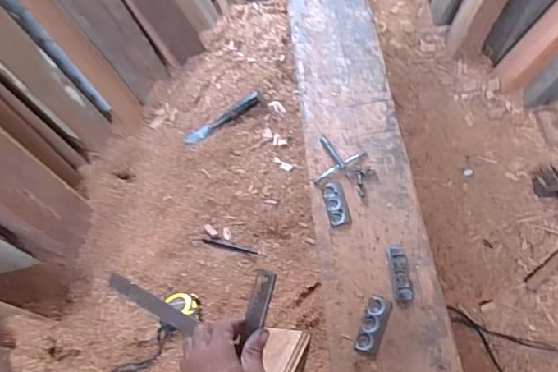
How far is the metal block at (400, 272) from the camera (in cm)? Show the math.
Edge pixels: (393, 245), (405, 305)
Real size across the line of sight ≈ 9.1 cm
Size in the image = √((405 - 393)² + (305 - 245)²) = 61 px
Focal length ≈ 470 px
Distance = focal length · real size / size in the image = 470 · 9.1 / 61 = 70.1 cm
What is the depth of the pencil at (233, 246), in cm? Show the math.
Edge pixels: (201, 238), (256, 255)
Real size across the line of sight ≈ 11.6 cm
Size in the image = √((256 - 201)² + (255 - 238)²) = 58 px
Distance = focal length · real size / size in the image = 470 · 11.6 / 58 = 94.0 cm
